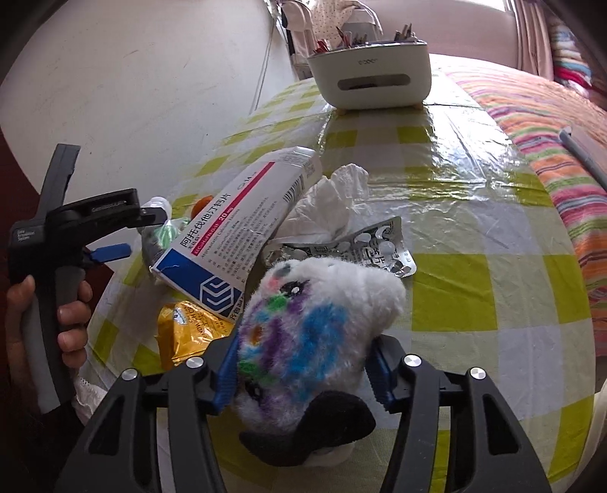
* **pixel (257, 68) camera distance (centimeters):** 85.5
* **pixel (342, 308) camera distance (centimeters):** 8.6
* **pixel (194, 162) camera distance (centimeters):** 66.1
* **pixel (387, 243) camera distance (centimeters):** 15.3
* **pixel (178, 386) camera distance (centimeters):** 6.0
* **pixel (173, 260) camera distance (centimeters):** 14.7
